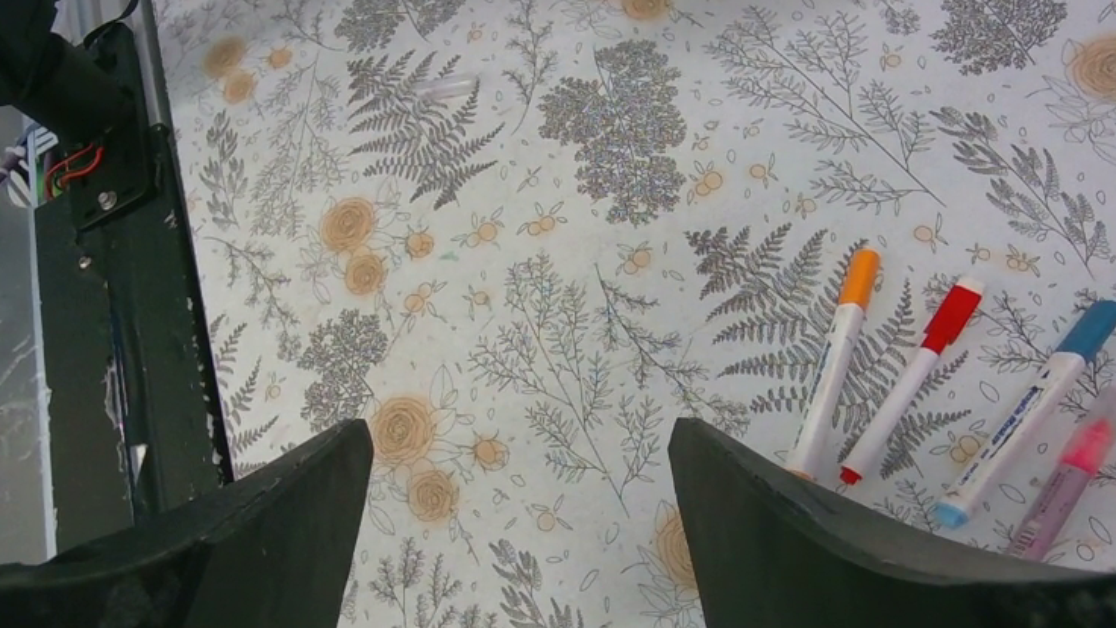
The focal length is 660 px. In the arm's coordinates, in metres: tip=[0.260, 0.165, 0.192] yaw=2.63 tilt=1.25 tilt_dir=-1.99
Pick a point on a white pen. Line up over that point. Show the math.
White pen: at (863, 269)
Spot straight below the gripper: (628, 523)
Error right in the image ≈ 0.123 m
Error up in the image ≈ 0.115 m
Image right, in the arm's axes = (cos(yaw), sin(yaw)) = (cos(2.63), sin(2.63)) = (-0.872, 0.490)
Image up, in the arm's axes = (-sin(yaw), cos(yaw)) = (-0.490, -0.872)
Move = error right × image right + error up × image up = 0.123 × (-0.872, 0.490) + 0.115 × (-0.490, -0.872) = (-0.164, -0.040) m
Goal = tip + move = (0.260, 0.165) + (-0.164, -0.040) = (0.096, 0.125) m
Distance to move = √((-0.164)² + (-0.040)²) = 0.169 m
Lined up already (within 0.02 m)? 0.169 ≥ 0.02, so no
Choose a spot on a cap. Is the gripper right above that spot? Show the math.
Cap: at (1104, 314)
Spot straight below the gripper: (628, 523)
Error right in the image ≈ 0.214 m
Error up in the image ≈ 0.080 m
Image right, in the arm's axes = (cos(yaw), sin(yaw)) = (cos(2.63), sin(2.63)) = (-0.872, 0.490)
Image up, in the arm's axes = (-sin(yaw), cos(yaw)) = (-0.490, -0.872)
Move = error right × image right + error up × image up = 0.214 × (-0.872, 0.490) + 0.080 × (-0.490, -0.872) = (-0.226, 0.035) m
Goal = tip + move = (0.260, 0.165) + (-0.226, 0.035) = (0.034, 0.200) m
Distance to move = √((-0.226)² + 0.035²) = 0.229 m
Lined up (within 0.02 m)? 0.229 ≥ 0.02, so no
